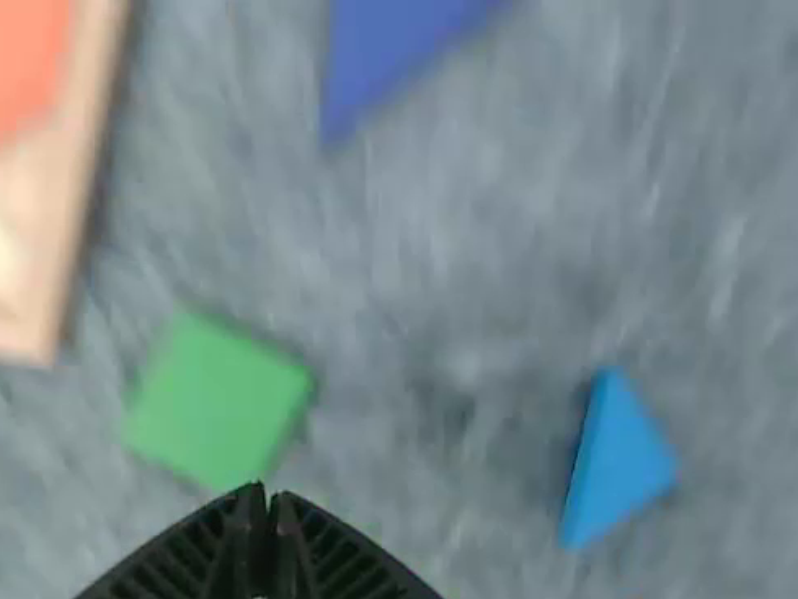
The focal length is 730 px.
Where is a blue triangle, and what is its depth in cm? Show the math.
Location: (614, 462)
Edge pixels: (575, 456), (674, 478)
Size in the image = sqrt((674 - 575)^2 + (478 - 456)^2) = 101 px
True size: about 2.6 cm
Distance = focal length * true size / size in the image = 730 * 2.6 / 101 = 18.8 cm
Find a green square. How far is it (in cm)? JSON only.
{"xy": [219, 400], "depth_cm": 17.2}
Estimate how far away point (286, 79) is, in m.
0.175
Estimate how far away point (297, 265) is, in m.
0.179
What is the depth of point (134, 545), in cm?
18.3
